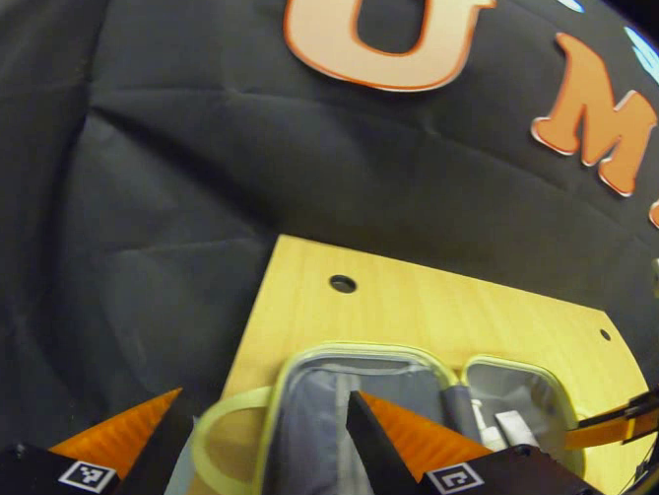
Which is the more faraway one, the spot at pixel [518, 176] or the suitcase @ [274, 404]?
The spot at pixel [518, 176].
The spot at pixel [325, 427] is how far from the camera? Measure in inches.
About 11.5 in.
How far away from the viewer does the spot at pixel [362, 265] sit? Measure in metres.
About 0.692 m.
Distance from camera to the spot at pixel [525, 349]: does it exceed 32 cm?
Yes.
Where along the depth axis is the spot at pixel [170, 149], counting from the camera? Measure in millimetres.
About 507 mm.
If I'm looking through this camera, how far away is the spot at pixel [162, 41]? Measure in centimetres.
About 35.9 cm.
